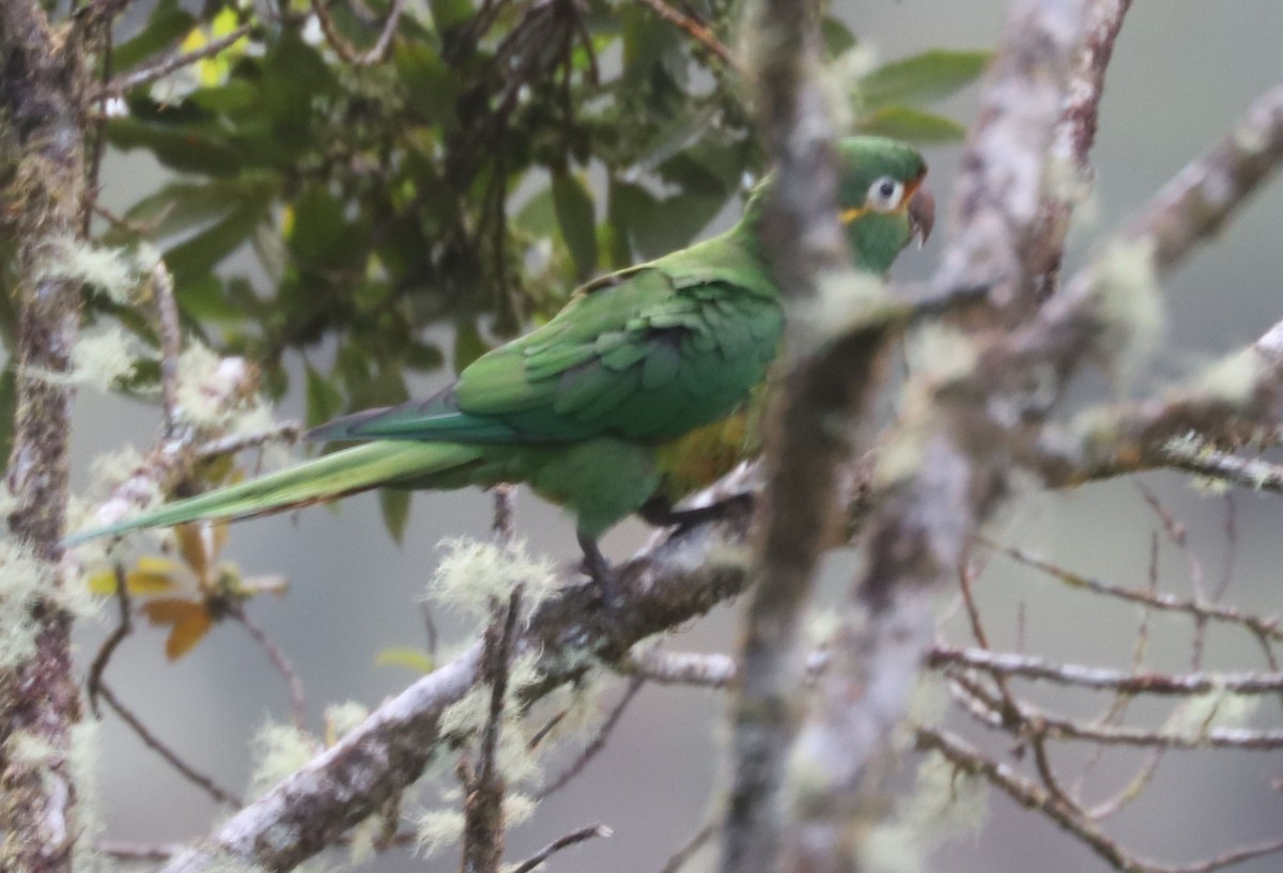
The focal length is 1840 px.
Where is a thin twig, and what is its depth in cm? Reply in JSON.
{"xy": [167, 341], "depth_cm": 66.5}
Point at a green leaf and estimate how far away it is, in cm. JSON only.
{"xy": [191, 204], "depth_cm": 79.3}
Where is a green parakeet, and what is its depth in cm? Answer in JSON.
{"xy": [604, 380], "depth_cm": 67.9}
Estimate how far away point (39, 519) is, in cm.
59.8
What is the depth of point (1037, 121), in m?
0.410
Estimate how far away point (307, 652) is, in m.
1.055
